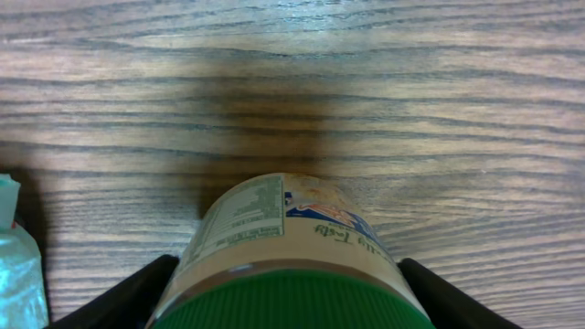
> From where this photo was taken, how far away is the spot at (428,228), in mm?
From the viewpoint of this photo, the spot at (428,228) is 121 mm away.
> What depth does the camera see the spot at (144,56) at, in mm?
The distance from the camera to the spot at (144,56) is 99 mm.
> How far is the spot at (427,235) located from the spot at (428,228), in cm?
From the spot at (427,235) to the spot at (428,228) it is 0.3 cm.
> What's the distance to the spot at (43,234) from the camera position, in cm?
Seen from the camera, the spot at (43,234) lies at a depth of 11.3 cm.
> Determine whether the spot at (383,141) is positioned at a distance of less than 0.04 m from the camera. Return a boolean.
false
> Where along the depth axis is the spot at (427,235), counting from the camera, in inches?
The spot at (427,235) lies at roughly 4.8 in from the camera.
